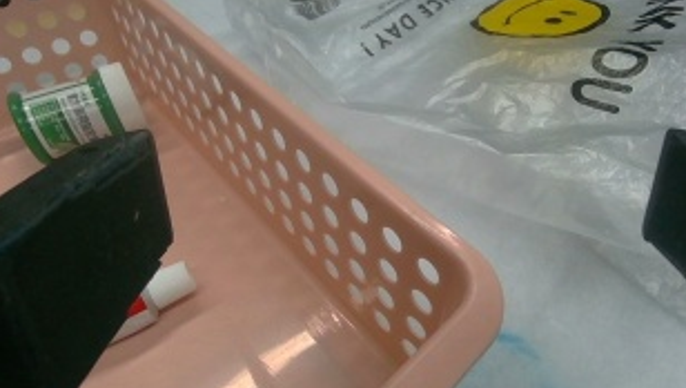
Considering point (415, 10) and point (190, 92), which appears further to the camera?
point (415, 10)

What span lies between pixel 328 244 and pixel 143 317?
7.8 centimetres

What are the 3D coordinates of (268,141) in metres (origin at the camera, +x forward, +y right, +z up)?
(0.186, -0.028, 0.020)

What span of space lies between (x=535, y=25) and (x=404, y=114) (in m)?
0.138

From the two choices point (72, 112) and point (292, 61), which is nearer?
point (72, 112)

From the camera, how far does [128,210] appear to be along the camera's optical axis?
75mm

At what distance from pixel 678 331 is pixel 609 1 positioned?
273 mm

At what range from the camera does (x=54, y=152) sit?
0.257 meters

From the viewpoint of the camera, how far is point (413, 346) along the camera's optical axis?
0.167 m

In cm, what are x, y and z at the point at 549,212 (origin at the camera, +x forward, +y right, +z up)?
(23.6, 10.4, -1.0)

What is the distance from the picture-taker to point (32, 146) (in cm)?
24.9

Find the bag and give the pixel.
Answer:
(535, 76)

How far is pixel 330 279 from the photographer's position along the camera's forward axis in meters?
0.201

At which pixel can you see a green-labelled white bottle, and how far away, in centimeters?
(74,110), 25.1 centimeters

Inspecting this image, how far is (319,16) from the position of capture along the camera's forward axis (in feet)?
1.190

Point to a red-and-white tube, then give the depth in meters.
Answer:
[161,295], 0.199 meters

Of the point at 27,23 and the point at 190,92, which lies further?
the point at 27,23

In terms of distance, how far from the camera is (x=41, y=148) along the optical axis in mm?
252

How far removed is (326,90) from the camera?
0.309m

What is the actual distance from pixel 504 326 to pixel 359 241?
3.19 inches
